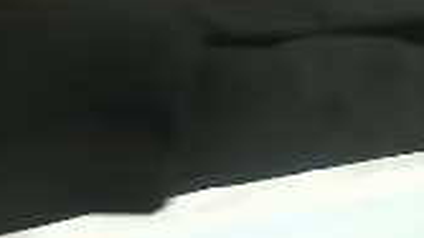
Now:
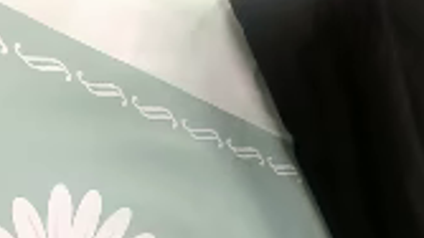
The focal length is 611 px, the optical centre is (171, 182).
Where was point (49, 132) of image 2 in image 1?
out of view
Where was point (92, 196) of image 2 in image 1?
out of view
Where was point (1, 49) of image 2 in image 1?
out of view
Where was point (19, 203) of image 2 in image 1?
out of view
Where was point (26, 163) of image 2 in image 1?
out of view
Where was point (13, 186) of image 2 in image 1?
out of view
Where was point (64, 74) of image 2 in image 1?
out of view
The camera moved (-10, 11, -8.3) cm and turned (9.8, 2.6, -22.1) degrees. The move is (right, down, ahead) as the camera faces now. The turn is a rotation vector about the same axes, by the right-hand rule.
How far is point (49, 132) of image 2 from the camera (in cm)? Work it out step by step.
Same point in image 1: out of view, so can't triangulate
Depth by eye ≈ 30.5 cm
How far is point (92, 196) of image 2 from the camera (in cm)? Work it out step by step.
Same point in image 1: out of view, so can't triangulate
Depth by eye ≈ 31.8 cm
